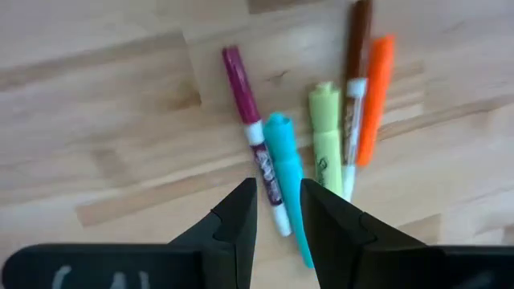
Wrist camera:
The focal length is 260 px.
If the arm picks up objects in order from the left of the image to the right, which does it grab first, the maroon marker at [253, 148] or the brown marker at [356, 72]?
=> The maroon marker.
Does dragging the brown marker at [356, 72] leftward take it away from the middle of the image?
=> No.
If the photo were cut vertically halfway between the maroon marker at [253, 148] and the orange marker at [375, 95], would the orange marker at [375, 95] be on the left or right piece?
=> Right.
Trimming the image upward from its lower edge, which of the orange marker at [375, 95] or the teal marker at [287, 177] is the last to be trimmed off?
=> The orange marker.
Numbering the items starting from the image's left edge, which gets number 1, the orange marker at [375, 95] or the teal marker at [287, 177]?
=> The teal marker.
